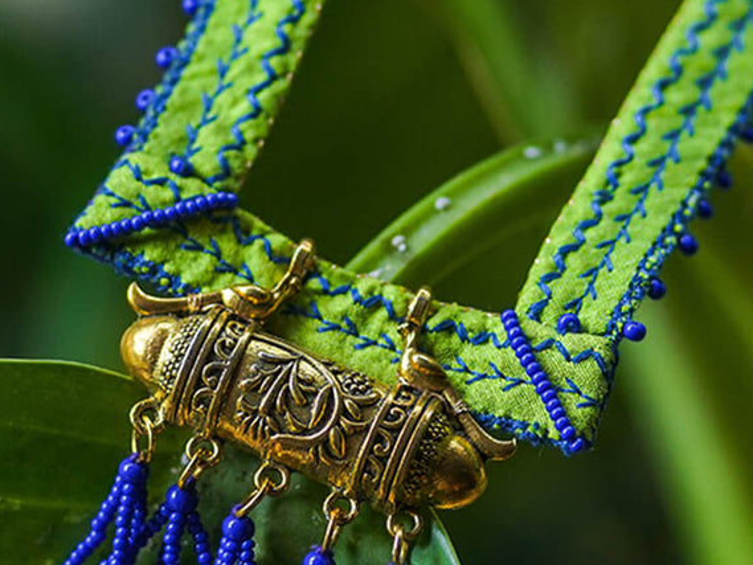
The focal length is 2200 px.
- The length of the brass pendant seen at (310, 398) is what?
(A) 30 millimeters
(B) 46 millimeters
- (B) 46 millimeters
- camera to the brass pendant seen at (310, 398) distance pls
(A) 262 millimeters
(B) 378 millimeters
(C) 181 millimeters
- (A) 262 millimeters
